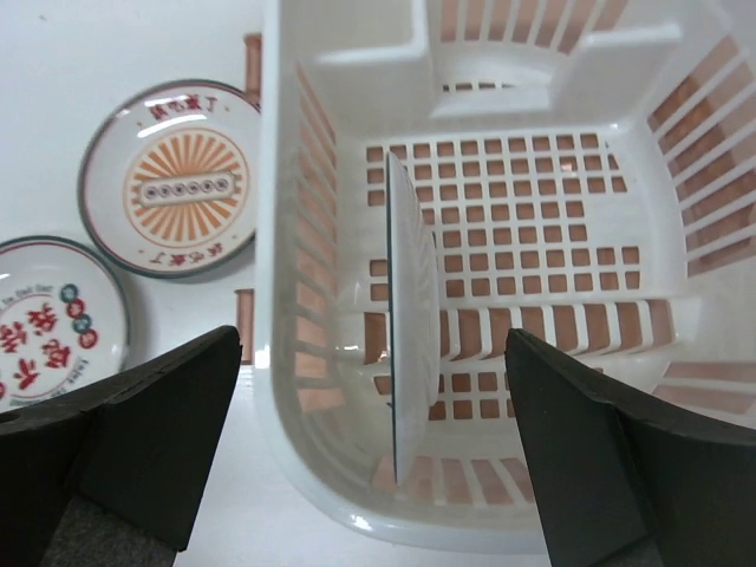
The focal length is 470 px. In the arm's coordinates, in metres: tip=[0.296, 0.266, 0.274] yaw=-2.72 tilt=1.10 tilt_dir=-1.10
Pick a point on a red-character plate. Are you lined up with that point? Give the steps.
Red-character plate: pixel (167, 180)
Spot straight below the gripper: (387, 351)
Gap right in the image ≈ -0.237 m
Gap up in the image ≈ 0.180 m
Image right, in the arm's axes = (cos(yaw), sin(yaw)) = (cos(-2.72), sin(-2.72)) = (-0.912, -0.409)
Image up, in the arm's axes = (-sin(yaw), cos(yaw)) = (0.409, -0.912)
Move = gap right · image right + gap up · image up = -0.237 · (-0.912, -0.409) + 0.180 · (0.409, -0.912) = (0.290, -0.067) m
Goal = tip + move = (0.296, 0.266) + (0.290, -0.067) = (0.586, 0.199) m
Length of the move = √(0.290² + (-0.067)²) = 0.298 m
Lined up (within 0.02 m)? 0.298 ≥ 0.02, so no
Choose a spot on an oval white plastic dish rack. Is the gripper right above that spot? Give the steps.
Oval white plastic dish rack: pixel (573, 136)
Spot straight below the gripper: (387, 351)
Gap right in the image ≈ 0.147 m
Gap up in the image ≈ 0.209 m
Image right, in the arm's axes = (cos(yaw), sin(yaw)) = (cos(-2.72), sin(-2.72)) = (-0.912, -0.409)
Image up, in the arm's axes = (-sin(yaw), cos(yaw)) = (0.409, -0.912)
Move = gap right · image right + gap up · image up = 0.147 · (-0.912, -0.409) + 0.209 · (0.409, -0.912) = (-0.049, -0.251) m
Goal = tip + move = (0.296, 0.266) + (-0.049, -0.251) = (0.247, 0.015) m
Length of the move = √((-0.049)² + (-0.251)²) = 0.256 m
Lined up (within 0.02 m)? 0.256 ≥ 0.02, so no
